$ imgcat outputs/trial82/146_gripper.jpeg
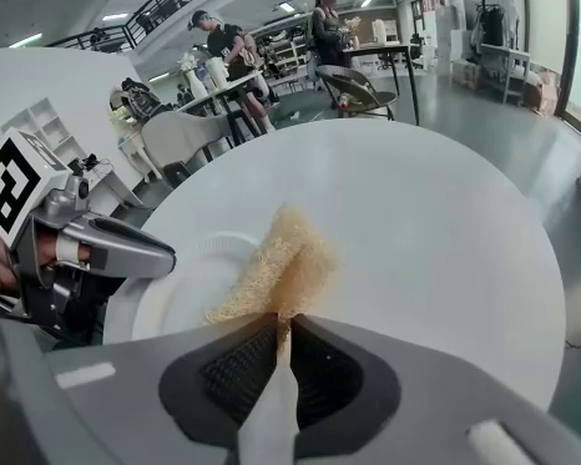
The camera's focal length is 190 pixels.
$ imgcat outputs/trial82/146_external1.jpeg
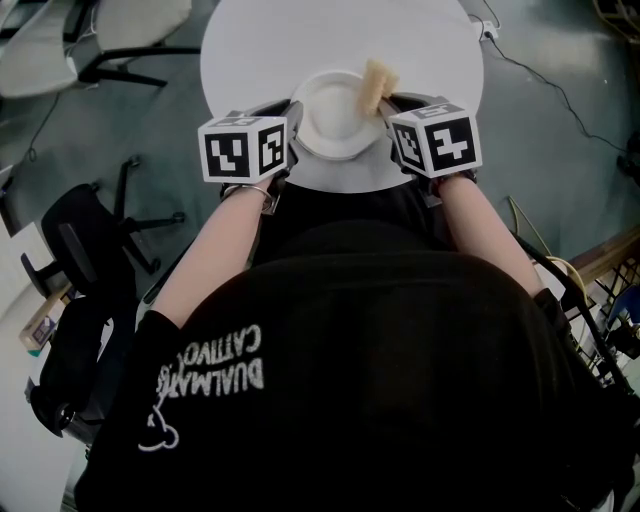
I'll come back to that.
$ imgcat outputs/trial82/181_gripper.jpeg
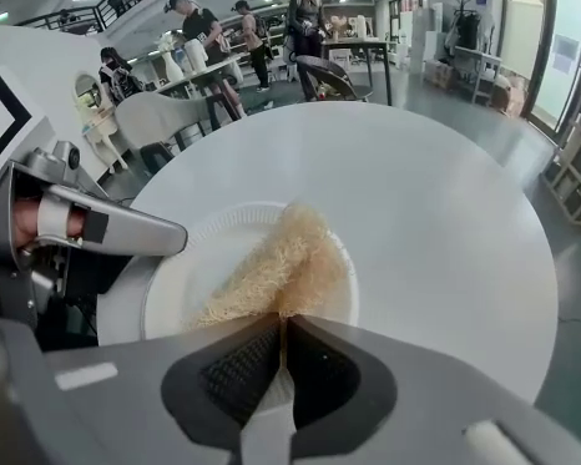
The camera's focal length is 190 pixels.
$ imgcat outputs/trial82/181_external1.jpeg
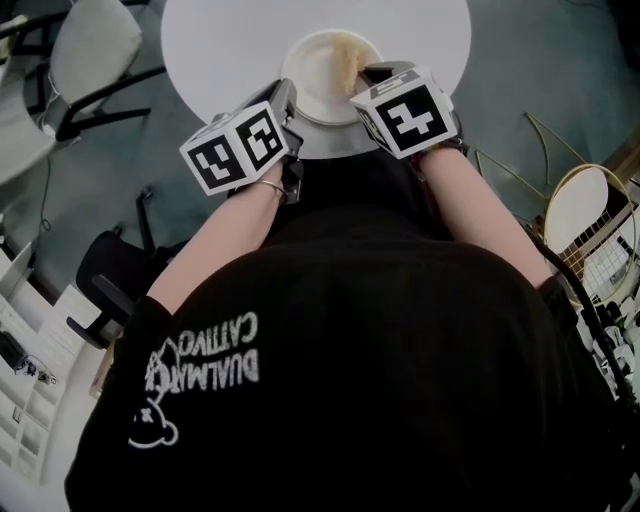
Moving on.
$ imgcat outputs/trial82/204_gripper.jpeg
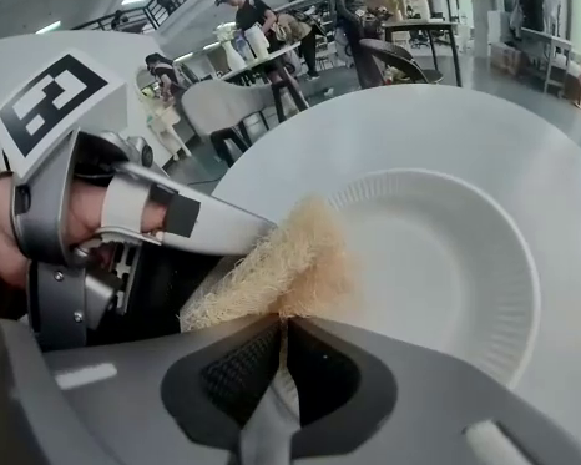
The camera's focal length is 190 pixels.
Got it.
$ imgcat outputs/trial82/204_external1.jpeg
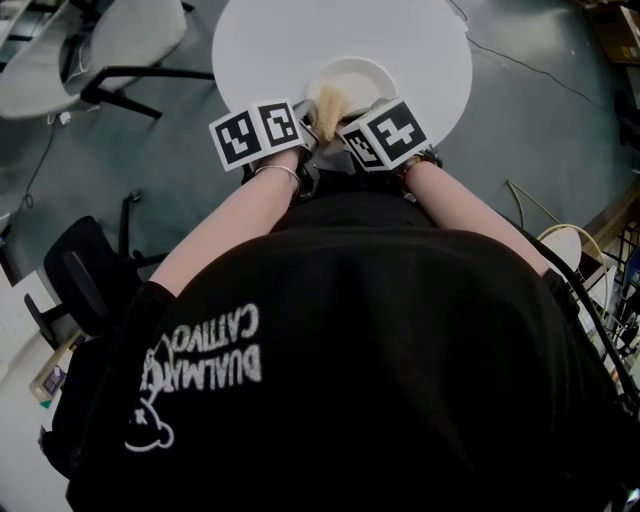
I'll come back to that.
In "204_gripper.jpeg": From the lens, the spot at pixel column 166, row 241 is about 8.2 centimeters away.
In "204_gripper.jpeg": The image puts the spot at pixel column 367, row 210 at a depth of 14.2 centimeters.
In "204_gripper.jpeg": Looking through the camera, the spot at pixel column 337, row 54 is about 277.4 centimeters away.
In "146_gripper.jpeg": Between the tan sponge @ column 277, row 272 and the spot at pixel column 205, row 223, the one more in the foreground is the tan sponge @ column 277, row 272.
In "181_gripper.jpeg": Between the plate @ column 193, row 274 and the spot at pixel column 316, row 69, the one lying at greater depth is the spot at pixel column 316, row 69.
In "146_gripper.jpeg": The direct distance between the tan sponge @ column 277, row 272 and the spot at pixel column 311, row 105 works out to 327.7 centimeters.
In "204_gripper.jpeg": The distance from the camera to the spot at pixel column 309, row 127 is 25.4 centimeters.
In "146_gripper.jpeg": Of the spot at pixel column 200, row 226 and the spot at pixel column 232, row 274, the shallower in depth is the spot at pixel column 232, row 274.
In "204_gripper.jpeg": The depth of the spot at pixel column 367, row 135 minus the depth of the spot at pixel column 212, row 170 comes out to -175.8 centimeters.
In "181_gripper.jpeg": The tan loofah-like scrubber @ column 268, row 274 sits 11.0 centimeters from the camera.
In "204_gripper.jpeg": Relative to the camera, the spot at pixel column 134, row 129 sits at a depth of 190.8 centimeters.
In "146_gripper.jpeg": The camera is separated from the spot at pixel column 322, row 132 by 29.2 centimeters.
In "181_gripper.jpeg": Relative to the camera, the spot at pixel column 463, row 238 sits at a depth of 13.1 centimeters.
